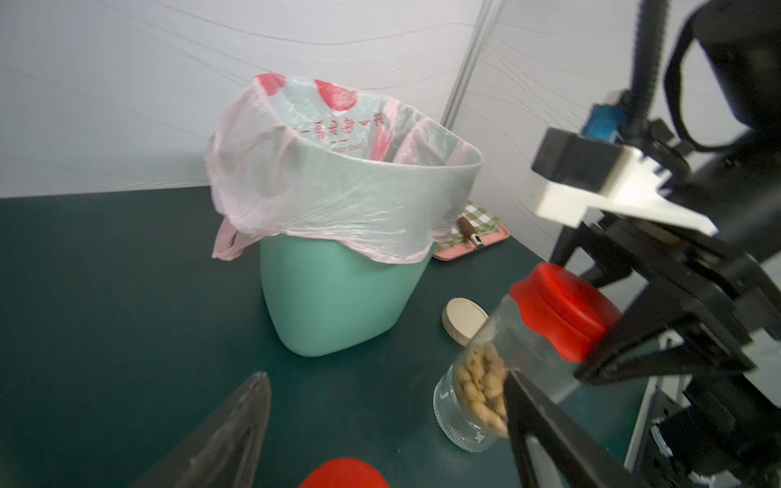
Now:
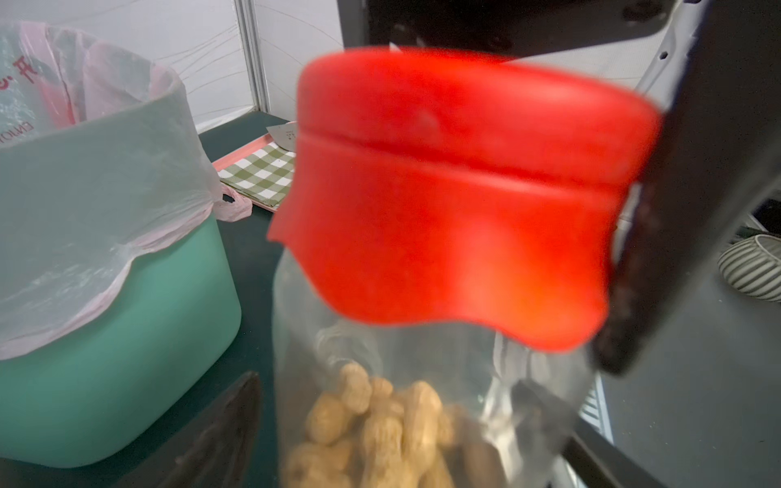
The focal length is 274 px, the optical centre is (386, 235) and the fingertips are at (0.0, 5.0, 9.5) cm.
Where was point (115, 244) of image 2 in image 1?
[429, 230]
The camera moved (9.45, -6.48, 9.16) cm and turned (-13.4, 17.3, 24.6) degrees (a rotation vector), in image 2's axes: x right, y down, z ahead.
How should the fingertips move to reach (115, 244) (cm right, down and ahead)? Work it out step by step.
In image 1: (429, 230)
Lens distortion: small
Without the rotation = (429, 230) rotated by (13.4, -17.3, -24.6) degrees = (327, 166)
Parallax in x = 327 - 115 = 212 px
Pixels from centre = 327 - 386 = -59 px
Depth = (focal length × move right - pixels from centre × move ahead) / parallax = (274 × 9.45 - (-59) × 9.16) / 212 = (2589.3 - (-540.44)) / 212 = 3129.74 / 212 = 14.8 cm
Right of the camera = (x - centre x) × depth / focal length = (115 - 386) × 14.8 / 274 = -14.6 cm
Down from the camera = (y - centre y) × depth / focal length = (244 - 235) × 14.8 / 274 = 0.5 cm
Offset = (right, down, depth) - fingertips = (-14.6, 0.5, 14.8) - (0.0, 5.0, 9.5) = (-14.6, -4.5, 5.3) cm
Between the fingers? no
